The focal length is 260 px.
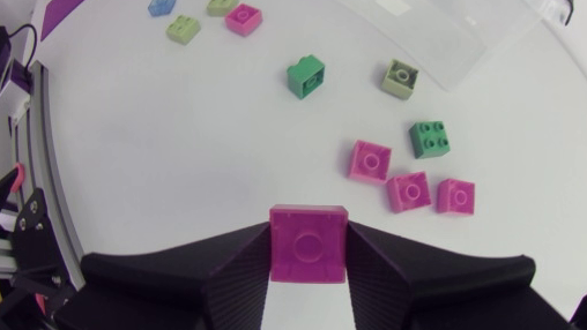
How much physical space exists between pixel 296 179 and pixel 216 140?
0.086m

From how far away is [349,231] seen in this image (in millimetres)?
90

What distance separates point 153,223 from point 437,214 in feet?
0.896

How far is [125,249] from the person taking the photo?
0.722ft

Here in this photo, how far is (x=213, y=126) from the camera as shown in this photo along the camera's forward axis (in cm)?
25.1

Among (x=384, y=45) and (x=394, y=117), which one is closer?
(x=394, y=117)

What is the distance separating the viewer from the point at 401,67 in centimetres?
24.4

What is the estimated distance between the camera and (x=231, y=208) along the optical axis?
0.229 m

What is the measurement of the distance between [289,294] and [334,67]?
229mm

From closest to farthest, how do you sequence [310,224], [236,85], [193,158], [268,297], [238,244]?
[238,244] → [310,224] → [268,297] → [193,158] → [236,85]

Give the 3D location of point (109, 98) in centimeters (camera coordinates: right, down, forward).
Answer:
(-23.8, -8.2, 26.9)

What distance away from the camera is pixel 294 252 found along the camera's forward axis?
9.6 cm

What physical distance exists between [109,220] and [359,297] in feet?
0.881

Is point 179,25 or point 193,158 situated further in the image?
point 179,25

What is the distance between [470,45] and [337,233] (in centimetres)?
32.1

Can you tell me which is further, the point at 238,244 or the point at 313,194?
the point at 313,194

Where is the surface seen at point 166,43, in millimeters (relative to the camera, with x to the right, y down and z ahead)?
(-167, -156, 287)

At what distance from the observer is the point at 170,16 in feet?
0.992

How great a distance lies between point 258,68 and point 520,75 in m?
0.372

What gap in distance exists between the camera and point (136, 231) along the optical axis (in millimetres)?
225

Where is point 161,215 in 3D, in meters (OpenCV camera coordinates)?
(-0.128, 0.049, 0.229)

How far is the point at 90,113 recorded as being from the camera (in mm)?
265

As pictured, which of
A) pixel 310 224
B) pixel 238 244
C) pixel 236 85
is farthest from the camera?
pixel 236 85
